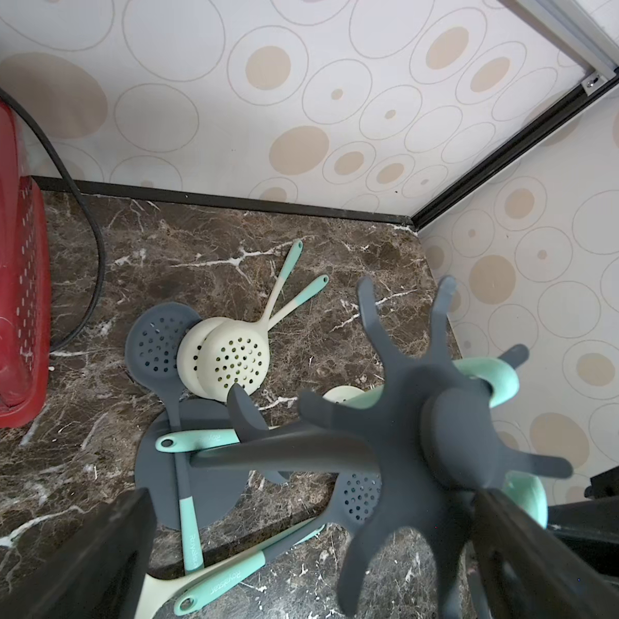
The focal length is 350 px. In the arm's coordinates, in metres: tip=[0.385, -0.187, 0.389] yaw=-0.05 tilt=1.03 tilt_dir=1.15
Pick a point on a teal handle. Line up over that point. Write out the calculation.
Teal handle: pixel (189, 521)
Going straight down, the gripper lands at: (137, 495)
Offset right in the picture ≈ 0.056 m
Offset up in the picture ≈ -0.024 m
Picture right, in the arm's axes = (cos(yaw), sin(yaw)) = (cos(-0.05), sin(-0.05)) = (0.999, -0.050)
Picture up, in the arm's axes = (-sin(yaw), cos(yaw)) = (0.050, 0.999)
Move = offset right · picture right + offset up · picture up = 0.056 · (0.999, -0.050) + (-0.024) · (0.050, 0.999) = (0.055, -0.027) m
Target = tip + move = (0.385, -0.187) + (0.055, -0.027) = (0.440, -0.214) m
Distance to move = √(0.055² + (-0.027)²) = 0.061 m
Lined up to begin with (within 0.02 m)? 0.061 ≥ 0.02, so no
